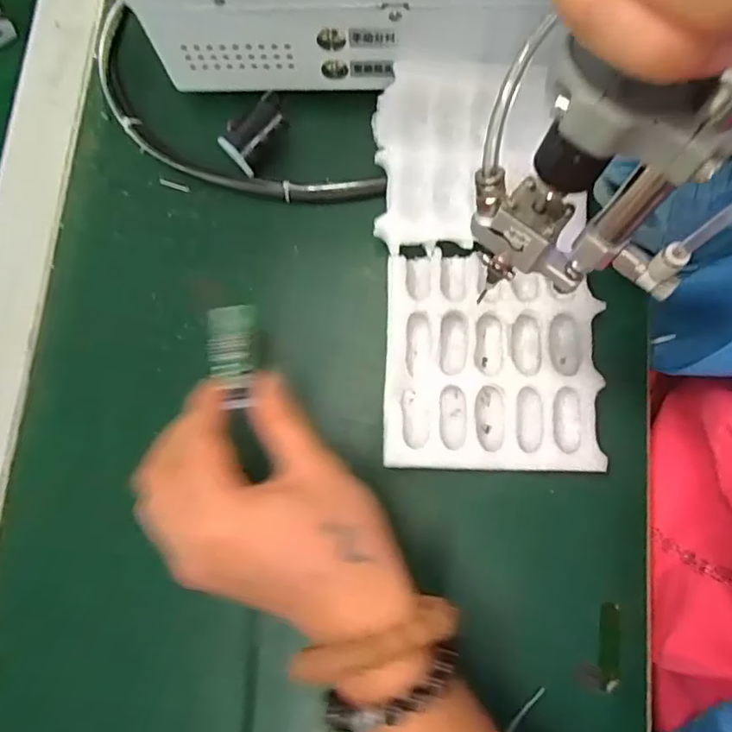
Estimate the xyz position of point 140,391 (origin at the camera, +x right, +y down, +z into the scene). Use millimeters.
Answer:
(-151, 17, 358)

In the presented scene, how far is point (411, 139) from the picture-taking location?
33.7 centimetres

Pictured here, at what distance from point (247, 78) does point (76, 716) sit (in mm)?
415

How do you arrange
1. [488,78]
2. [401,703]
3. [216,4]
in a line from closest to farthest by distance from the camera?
[401,703] < [216,4] < [488,78]

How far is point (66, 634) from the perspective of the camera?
0.34m

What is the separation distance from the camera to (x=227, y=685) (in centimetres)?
37.2

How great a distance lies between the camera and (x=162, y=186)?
367 mm

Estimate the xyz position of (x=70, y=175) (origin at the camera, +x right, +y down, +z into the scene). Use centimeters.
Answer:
(-20.3, -13.1, 36.8)

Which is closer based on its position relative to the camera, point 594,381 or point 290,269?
point 594,381

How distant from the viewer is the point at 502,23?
0.30 meters

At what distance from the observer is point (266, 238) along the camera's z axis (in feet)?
1.18

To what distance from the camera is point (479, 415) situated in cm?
33.4

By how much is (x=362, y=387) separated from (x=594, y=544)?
17.1 cm

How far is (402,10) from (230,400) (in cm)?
23.4

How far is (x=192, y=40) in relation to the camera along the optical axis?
321 mm

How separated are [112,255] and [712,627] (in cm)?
41.8

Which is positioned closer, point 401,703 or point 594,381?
point 401,703

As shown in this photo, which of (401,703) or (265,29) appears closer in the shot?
(401,703)

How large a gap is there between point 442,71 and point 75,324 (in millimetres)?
289

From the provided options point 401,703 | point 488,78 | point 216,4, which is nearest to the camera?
point 401,703

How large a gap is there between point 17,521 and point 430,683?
274 millimetres

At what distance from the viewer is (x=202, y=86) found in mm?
358

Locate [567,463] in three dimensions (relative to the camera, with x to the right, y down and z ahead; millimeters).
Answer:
(119, 57, 317)
